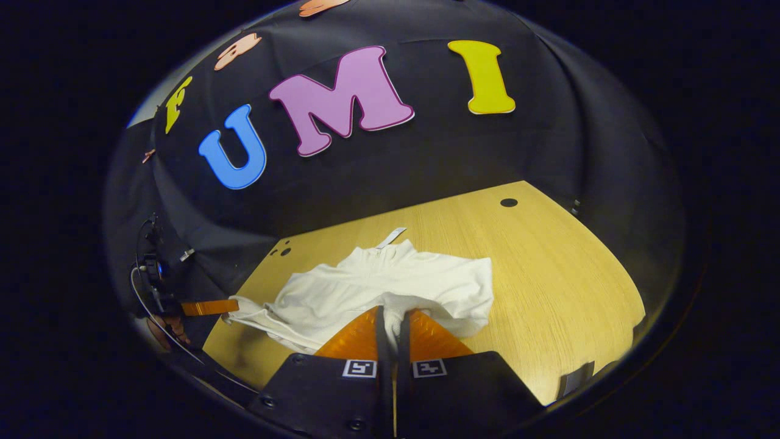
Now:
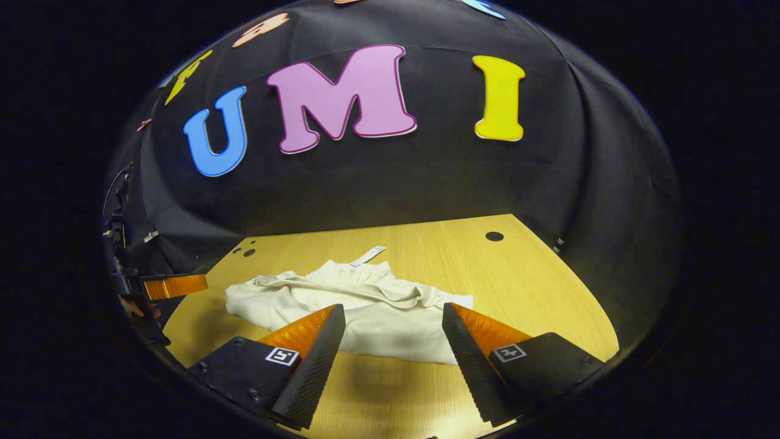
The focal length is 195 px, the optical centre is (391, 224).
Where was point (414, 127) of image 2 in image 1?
[413, 114]
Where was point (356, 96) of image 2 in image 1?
[354, 97]
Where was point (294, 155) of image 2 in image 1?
[312, 156]
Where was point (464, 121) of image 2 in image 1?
[456, 101]
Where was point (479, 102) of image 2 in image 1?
[465, 83]
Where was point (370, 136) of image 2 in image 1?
[375, 129]
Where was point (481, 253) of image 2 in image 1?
[497, 219]
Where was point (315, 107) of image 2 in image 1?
[320, 112]
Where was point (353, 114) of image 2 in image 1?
[356, 113]
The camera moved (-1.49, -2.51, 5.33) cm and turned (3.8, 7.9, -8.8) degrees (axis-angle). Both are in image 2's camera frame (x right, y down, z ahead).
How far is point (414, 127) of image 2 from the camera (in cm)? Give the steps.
Match in image 1: (413, 114)
Lens distortion: too large to triangulate
Depth by eye ≈ 42.9 cm
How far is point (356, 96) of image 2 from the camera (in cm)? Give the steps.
Match in image 1: (354, 97)
Lens distortion: too large to triangulate
Depth by eye ≈ 35.8 cm
